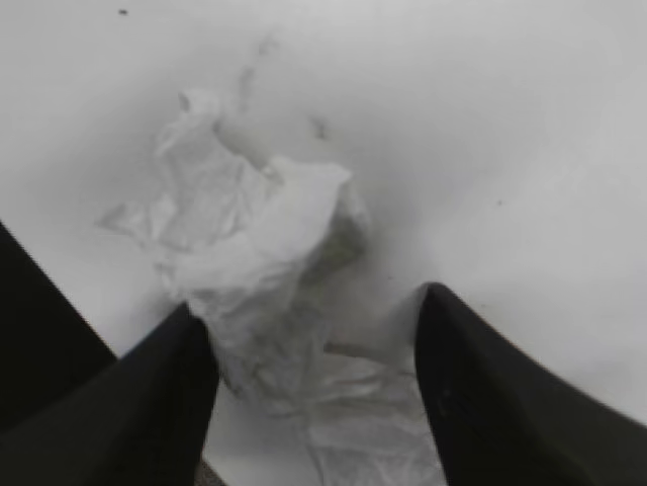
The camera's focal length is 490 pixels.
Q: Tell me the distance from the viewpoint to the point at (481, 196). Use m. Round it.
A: Close to 0.11 meters.
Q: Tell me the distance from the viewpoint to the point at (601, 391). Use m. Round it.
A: Close to 0.13 meters.
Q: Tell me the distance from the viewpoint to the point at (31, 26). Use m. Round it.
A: Close to 0.11 meters.
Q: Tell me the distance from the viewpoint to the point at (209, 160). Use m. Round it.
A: Close to 0.11 meters.
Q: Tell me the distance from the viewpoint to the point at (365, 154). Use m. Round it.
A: Close to 0.11 meters.
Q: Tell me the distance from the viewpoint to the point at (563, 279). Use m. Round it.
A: Close to 0.12 meters.
